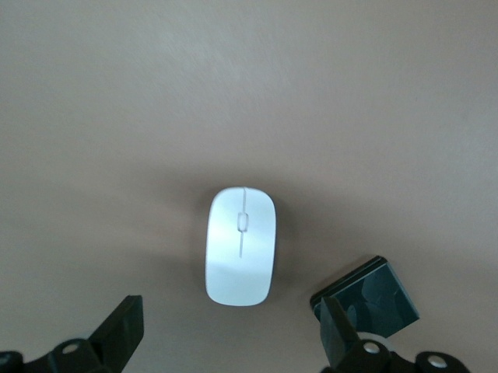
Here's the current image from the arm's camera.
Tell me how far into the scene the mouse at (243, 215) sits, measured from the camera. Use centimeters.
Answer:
about 25.7cm
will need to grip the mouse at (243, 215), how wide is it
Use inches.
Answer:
about 2.4in
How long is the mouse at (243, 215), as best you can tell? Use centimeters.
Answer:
about 11.2cm
